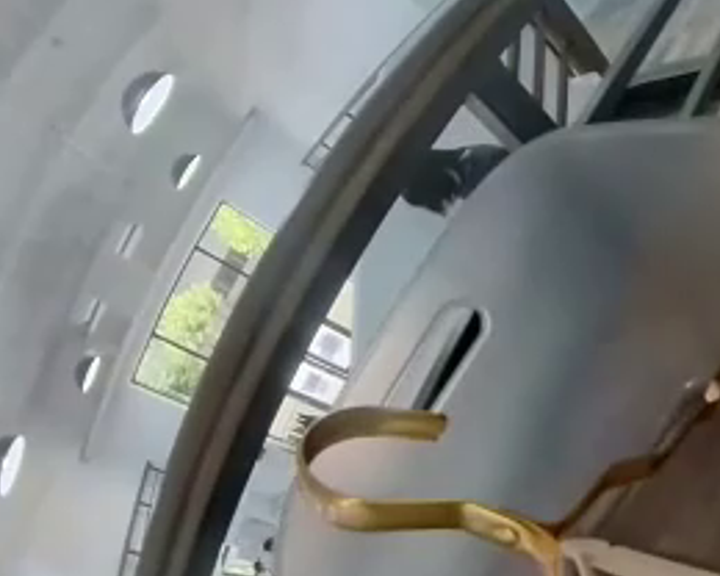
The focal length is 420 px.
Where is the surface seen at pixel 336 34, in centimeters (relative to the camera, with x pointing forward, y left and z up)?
(378.0, 34.2, 225.7)

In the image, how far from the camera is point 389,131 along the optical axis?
422 mm

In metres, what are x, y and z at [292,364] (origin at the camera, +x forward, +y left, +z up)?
(0.423, 0.067, -0.072)

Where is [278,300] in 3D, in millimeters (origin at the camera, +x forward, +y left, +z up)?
(409, 75, -11)

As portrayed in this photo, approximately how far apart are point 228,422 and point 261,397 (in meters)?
0.039

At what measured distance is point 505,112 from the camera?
0.470 metres

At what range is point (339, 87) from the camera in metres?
4.659

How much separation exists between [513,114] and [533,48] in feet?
6.891

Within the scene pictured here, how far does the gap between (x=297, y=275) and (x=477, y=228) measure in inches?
9.14

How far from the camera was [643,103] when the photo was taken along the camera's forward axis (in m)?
1.905

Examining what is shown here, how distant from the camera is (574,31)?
6.863 ft

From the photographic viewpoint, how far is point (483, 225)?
0.208 m

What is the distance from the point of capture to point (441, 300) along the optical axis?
8.64 inches

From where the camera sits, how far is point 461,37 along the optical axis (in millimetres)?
433

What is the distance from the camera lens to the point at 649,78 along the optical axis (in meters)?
1.806
